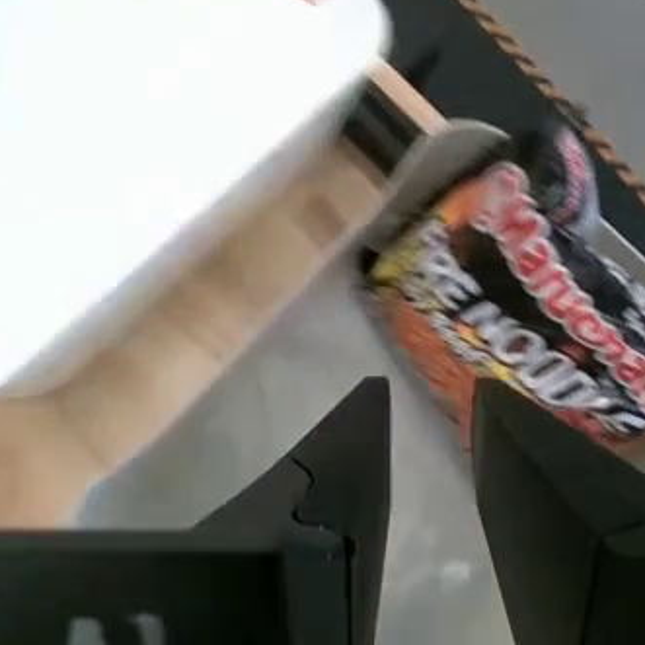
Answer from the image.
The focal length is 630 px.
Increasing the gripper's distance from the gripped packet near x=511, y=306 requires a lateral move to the left.
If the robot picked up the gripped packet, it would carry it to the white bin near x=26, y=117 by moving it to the left in the frame.
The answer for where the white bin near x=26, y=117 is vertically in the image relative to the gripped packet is up.
